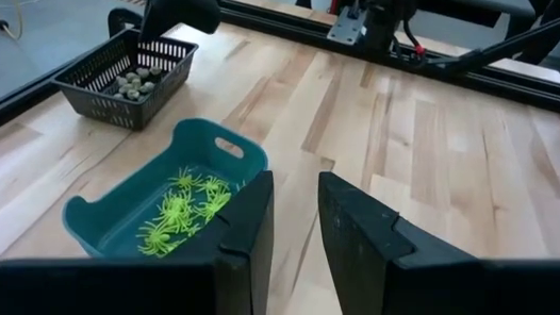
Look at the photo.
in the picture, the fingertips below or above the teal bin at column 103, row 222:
above
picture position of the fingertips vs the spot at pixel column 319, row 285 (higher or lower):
higher
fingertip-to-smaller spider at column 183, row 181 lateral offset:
left: 92 millimeters
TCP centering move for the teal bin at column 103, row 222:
left: 145 millimeters; down: 116 millimeters
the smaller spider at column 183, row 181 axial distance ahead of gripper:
205 millimeters
